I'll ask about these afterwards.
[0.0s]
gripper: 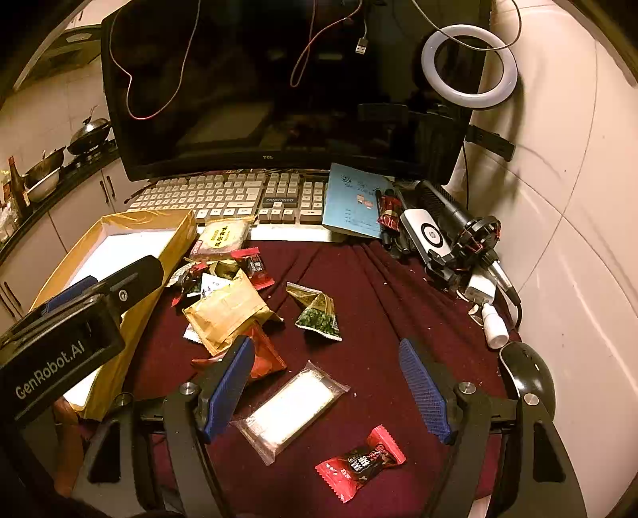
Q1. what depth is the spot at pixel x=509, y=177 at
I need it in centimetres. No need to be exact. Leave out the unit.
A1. 27

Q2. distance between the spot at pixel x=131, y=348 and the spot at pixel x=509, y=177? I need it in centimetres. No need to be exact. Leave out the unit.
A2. 52

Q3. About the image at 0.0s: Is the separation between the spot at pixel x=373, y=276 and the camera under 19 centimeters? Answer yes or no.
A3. no

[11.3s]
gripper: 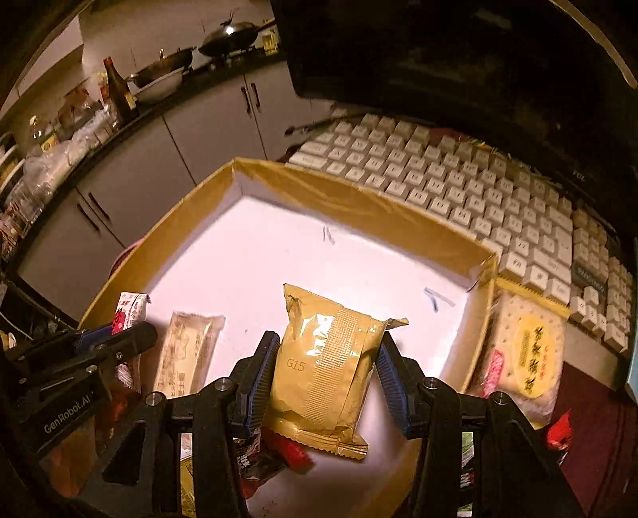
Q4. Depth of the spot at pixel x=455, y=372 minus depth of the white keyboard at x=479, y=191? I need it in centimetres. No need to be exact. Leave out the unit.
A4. -6

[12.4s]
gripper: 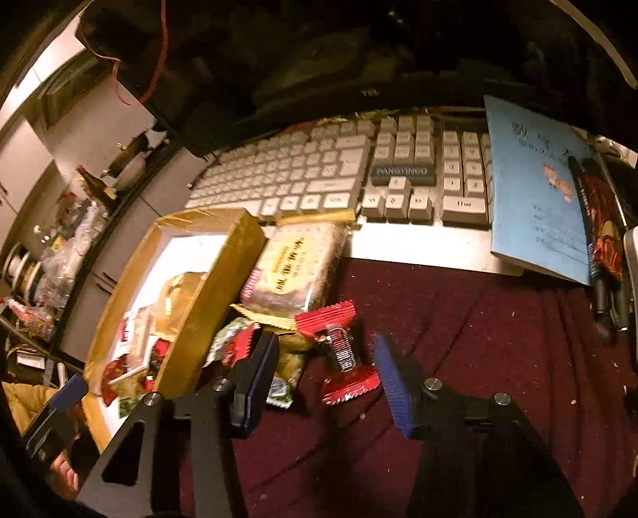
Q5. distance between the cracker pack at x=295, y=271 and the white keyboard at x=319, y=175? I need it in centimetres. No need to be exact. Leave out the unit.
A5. 10

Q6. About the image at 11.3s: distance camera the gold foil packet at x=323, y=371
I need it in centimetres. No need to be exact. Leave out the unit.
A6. 10

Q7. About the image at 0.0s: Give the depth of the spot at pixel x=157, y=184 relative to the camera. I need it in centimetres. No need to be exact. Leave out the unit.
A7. 40

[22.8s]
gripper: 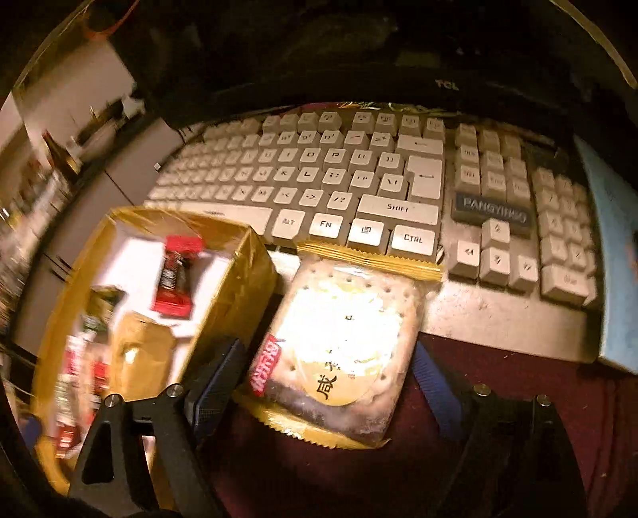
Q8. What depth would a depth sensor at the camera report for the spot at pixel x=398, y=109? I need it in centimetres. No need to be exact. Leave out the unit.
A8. 16

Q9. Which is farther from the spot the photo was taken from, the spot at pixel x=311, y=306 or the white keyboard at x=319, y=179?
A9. white keyboard at x=319, y=179

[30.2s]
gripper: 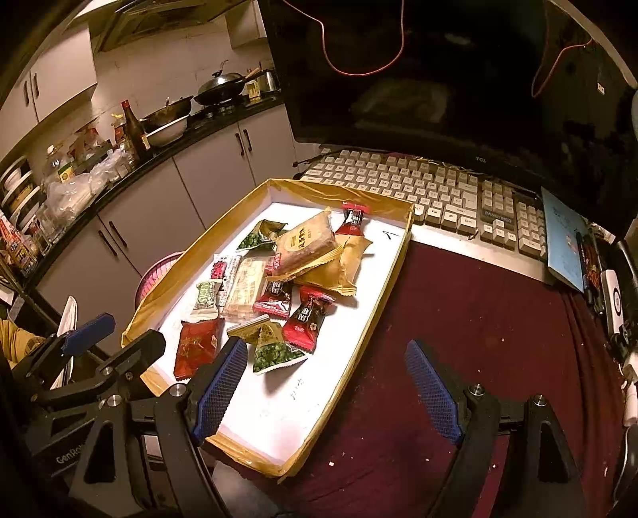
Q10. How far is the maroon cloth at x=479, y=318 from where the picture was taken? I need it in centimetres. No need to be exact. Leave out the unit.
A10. 22

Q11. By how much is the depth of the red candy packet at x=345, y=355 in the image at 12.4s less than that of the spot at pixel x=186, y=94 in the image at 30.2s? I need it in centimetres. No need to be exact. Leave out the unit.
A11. 89

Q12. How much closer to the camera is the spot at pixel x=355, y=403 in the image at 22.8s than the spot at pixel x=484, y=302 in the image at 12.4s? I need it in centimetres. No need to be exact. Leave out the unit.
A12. 4

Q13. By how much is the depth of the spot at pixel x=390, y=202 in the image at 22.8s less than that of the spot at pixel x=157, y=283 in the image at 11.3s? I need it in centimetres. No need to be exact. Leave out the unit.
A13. 5

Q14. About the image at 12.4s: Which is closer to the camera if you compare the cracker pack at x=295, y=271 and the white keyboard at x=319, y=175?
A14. cracker pack

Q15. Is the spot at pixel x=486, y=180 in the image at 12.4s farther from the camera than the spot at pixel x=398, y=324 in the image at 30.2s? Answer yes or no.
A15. no

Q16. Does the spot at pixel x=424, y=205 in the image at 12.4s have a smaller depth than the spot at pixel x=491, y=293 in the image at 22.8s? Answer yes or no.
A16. no

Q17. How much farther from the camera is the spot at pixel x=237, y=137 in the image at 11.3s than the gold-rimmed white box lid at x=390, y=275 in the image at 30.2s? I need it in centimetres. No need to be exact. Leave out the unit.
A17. 67

